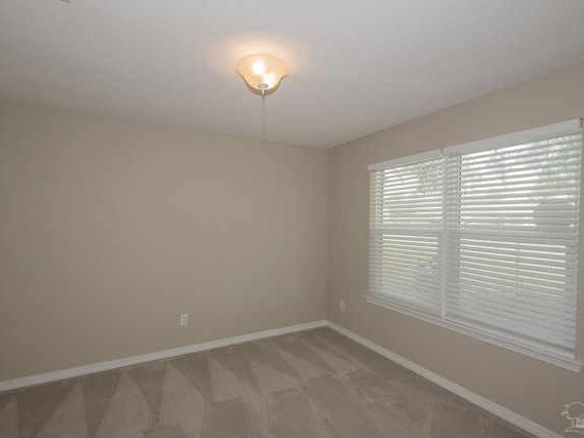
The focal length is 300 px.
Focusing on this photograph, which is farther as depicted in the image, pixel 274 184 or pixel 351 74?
pixel 274 184

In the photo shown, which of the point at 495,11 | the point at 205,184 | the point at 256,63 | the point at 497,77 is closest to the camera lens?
the point at 495,11

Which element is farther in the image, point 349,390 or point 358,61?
point 349,390

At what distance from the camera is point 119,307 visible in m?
3.01

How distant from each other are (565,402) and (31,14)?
383 cm

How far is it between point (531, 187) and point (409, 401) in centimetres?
190

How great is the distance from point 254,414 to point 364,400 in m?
0.91

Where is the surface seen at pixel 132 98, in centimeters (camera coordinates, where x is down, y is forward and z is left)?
(-102, 254, 135)

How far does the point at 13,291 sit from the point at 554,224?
4.28 metres

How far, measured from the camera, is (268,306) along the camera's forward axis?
12.6 feet

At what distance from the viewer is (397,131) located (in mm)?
3179

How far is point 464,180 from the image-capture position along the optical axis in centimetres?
256

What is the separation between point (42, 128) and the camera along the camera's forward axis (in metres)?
2.69

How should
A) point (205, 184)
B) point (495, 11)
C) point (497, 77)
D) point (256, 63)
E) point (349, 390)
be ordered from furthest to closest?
point (205, 184) → point (349, 390) → point (497, 77) → point (256, 63) → point (495, 11)

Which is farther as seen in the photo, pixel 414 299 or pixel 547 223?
pixel 414 299

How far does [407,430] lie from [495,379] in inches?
32.0

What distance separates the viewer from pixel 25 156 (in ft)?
8.63

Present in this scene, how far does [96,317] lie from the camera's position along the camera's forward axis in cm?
291

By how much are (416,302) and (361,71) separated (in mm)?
2199

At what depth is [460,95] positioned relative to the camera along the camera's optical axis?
244 cm

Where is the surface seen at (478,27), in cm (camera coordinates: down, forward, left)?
(-101, 157, -99)

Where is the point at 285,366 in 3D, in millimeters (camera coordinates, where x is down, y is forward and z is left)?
(1501, 3034, 62)

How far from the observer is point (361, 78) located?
215 cm
